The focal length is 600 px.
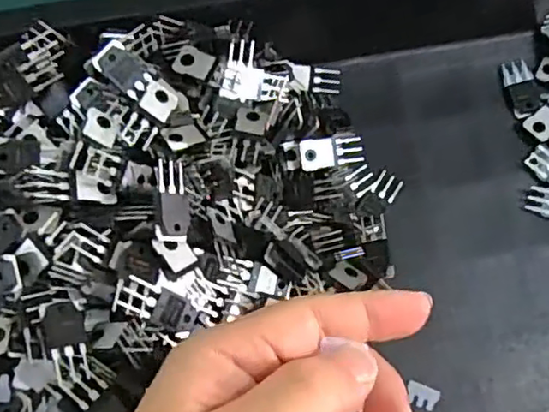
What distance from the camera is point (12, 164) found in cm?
25.9

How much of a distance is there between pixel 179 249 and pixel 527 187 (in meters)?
0.193

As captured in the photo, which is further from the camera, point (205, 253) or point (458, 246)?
point (458, 246)

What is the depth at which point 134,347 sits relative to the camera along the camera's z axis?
24.0 centimetres

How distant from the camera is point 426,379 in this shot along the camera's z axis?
301 mm

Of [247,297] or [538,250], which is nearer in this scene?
[247,297]

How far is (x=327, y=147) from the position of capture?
0.314 m

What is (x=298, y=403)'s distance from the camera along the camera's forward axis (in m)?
0.167

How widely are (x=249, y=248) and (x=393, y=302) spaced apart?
91 millimetres

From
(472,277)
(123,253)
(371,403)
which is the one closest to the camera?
(371,403)

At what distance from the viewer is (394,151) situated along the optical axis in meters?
0.332

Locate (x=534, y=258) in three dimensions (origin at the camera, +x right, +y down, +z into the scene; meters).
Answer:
(0.137, 0.028, 0.317)

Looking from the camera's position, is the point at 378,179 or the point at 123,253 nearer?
the point at 123,253

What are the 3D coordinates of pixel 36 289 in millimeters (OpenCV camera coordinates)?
(-100, 35, 254)

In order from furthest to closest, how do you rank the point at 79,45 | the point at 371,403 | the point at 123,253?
the point at 79,45 > the point at 123,253 > the point at 371,403

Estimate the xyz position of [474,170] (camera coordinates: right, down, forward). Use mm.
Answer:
(111, -20, 331)

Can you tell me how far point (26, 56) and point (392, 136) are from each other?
0.190 meters

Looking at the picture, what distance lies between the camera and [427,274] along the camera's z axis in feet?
1.030

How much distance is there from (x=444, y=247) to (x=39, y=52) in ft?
0.725

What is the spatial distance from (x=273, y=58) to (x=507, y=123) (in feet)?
0.447

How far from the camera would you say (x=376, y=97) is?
0.340 m

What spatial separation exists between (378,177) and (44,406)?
19.5 cm

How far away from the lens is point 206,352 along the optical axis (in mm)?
185
